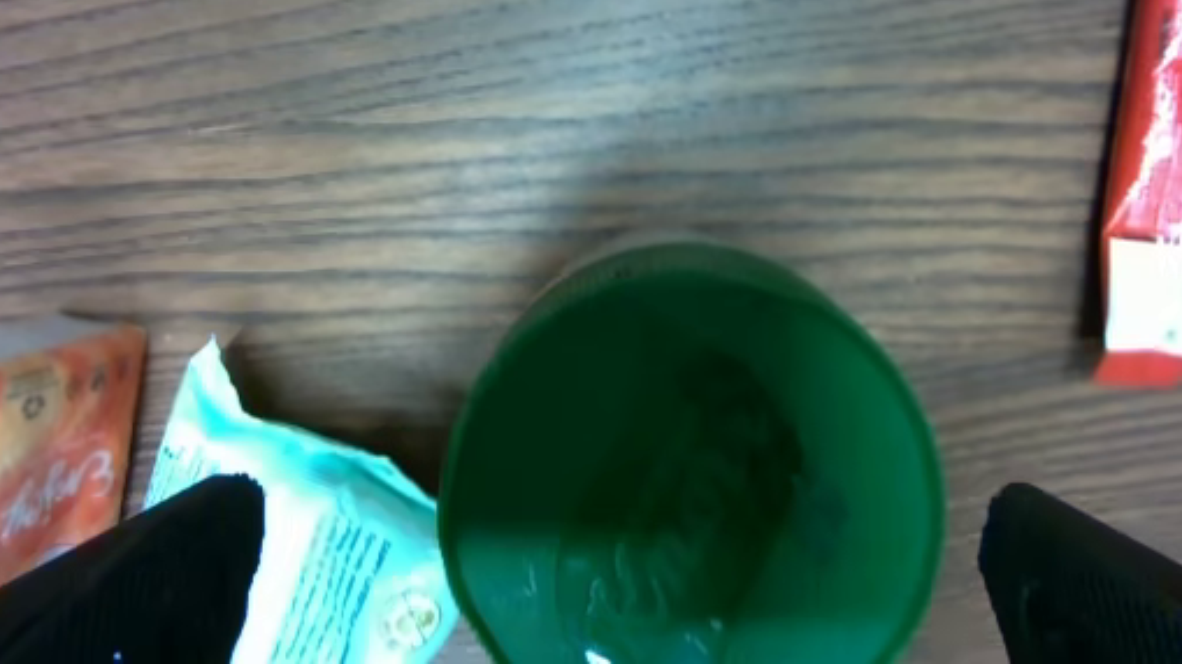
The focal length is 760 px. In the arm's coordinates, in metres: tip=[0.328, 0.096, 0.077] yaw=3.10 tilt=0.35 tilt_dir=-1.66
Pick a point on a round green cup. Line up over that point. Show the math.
Round green cup: at (686, 456)
Spot straight below the gripper: (625, 519)
Gap right in the image ~ 0.008 m
Gap up in the image ~ 0.009 m
Image right, in the arm's axes = (cos(yaw), sin(yaw)) = (cos(3.10), sin(3.10)) = (-0.999, 0.042)
Image up, in the arm's axes = (-sin(yaw), cos(yaw)) = (-0.042, -0.999)
Move = gap right * image right + gap up * image up = 0.008 * (-0.999, 0.042) + 0.009 * (-0.042, -0.999) = (-0.008, -0.009) m
New position = tip + move = (0.328, 0.096) + (-0.008, -0.009) = (0.320, 0.087) m
Distance to move = sqrt((-0.008)**2 + (-0.009)**2) = 0.012 m
Lined up before moving (within 0.02 m)? 0.012 < 0.02, so yes
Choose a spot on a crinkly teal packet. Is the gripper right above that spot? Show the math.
Crinkly teal packet: at (298, 535)
Spot straight below the gripper: (625, 519)
Gap right in the image ~ -0.068 m
Gap up in the image ~ -0.032 m
Image right, in the arm's axes = (cos(yaw), sin(yaw)) = (cos(3.10), sin(3.10)) = (-0.999, 0.042)
Image up, in the arm's axes = (-sin(yaw), cos(yaw)) = (-0.042, -0.999)
Move = gap right * image right + gap up * image up = -0.068 * (-0.999, 0.042) + (-0.032) * (-0.042, -0.999) = (0.069, 0.029) m
New position = tip + move = (0.328, 0.096) + (0.069, 0.029) = (0.397, 0.125) m
Distance to move = sqrt(0.069**2 + 0.029**2) = 0.075 m
Lined up (within 0.02 m)? 0.075 >= 0.02, so no
